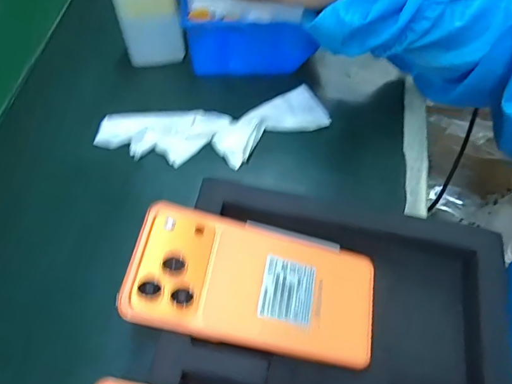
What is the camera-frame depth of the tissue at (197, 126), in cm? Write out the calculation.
Edges: (96, 146), (327, 111)
Real span parallel to the image plane ≈ 20.7 cm
Apparent span = √((327 − 96)² + (146 − 111)²) = 234 px
Focal length ≈ 410 px
Depth = focal length × real span ÷ apparent span = 410 × 20.7 ÷ 234 = 36.3 cm
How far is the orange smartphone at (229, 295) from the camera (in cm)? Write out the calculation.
Edges: (130, 259), (372, 319)
Real span parallel to the image plane ≈ 16.5 cm
Apparent span = √((372 − 130)² + (319 − 259)²) = 249 px
Depth = focal length × real span ÷ apparent span = 410 × 16.5 ÷ 249 = 27.2 cm
